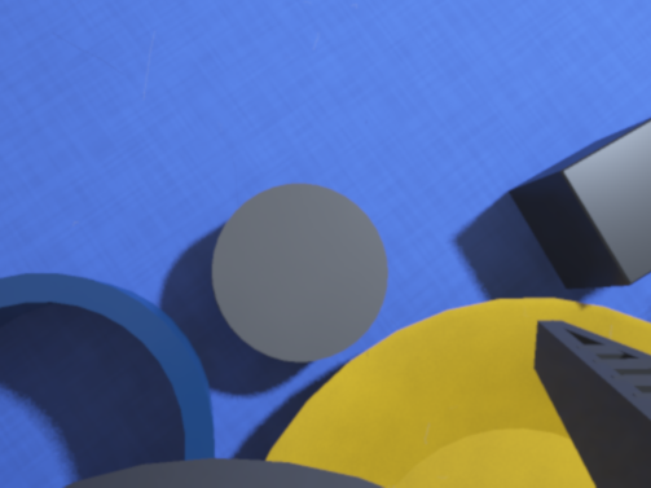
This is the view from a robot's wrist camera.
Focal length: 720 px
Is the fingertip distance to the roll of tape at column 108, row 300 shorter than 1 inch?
No.
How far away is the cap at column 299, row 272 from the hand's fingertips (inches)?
3.6
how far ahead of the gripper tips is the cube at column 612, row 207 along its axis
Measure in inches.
3.6
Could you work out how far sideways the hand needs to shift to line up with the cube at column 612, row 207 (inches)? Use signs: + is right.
4.1
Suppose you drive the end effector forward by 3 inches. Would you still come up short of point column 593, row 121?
Yes.
